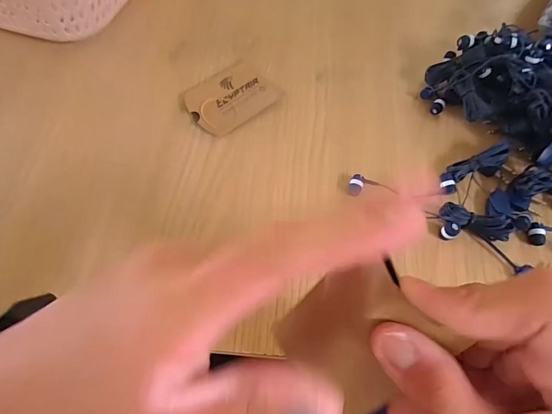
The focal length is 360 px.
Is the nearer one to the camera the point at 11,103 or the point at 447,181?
the point at 447,181

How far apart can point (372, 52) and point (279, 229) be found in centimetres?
23.3

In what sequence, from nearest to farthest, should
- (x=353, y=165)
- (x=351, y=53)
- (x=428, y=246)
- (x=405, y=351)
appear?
(x=405, y=351) → (x=428, y=246) → (x=353, y=165) → (x=351, y=53)

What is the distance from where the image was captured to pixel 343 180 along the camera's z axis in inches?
12.66

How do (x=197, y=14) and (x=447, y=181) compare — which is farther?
(x=197, y=14)

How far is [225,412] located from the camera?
0.121 m

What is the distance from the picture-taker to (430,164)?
1.084ft

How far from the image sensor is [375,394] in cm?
15.0

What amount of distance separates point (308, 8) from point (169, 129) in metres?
0.227

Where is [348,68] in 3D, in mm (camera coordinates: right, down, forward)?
(78, -147, 382)

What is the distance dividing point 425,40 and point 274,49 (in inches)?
6.79

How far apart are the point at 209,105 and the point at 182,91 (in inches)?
1.60

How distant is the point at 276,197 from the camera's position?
0.317 m

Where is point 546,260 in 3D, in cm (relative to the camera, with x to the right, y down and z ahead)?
(22.3, 4.4, 29.3)

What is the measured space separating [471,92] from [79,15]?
37.9cm

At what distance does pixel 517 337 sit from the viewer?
4.29 inches

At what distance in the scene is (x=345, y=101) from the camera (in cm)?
36.4

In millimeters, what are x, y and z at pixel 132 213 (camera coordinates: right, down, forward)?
(-119, 6, 298)

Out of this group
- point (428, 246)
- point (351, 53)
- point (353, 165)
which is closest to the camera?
point (428, 246)

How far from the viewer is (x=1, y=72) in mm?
373

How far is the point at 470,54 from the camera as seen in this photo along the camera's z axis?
1.133 feet

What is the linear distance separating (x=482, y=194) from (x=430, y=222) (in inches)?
2.31

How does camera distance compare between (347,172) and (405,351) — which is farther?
(347,172)
